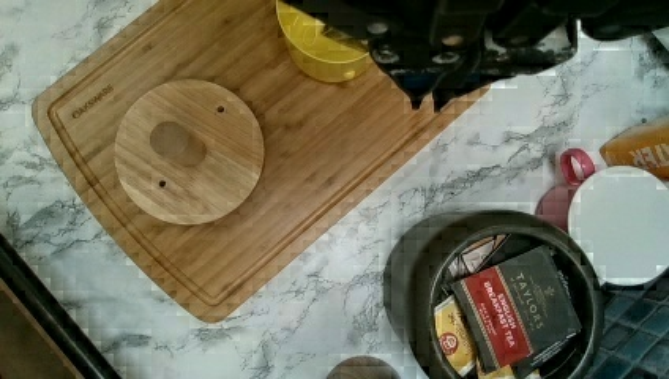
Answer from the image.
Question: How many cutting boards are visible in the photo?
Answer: One cutting board.

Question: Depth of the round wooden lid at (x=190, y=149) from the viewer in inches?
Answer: roughly 17 inches

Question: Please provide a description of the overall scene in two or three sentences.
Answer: The photo looks down on a marble-patterned surface holding a wooden cutting board, on which rest a round wooden lid and a yellow container. To the lower right is a dark round container of packaged tea bags, with a pale round object and other items beside it. Part of a dark gripper is visible at the top edge.

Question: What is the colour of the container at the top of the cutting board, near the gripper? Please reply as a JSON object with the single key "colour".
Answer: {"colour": "yellow"}

